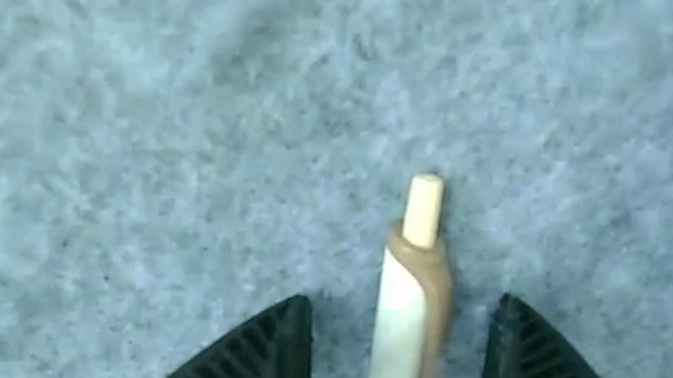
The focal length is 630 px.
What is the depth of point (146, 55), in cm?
9.9
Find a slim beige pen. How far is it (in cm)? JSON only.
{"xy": [404, 339], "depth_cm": 11.5}
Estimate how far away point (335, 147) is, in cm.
10.6
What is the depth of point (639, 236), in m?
0.114
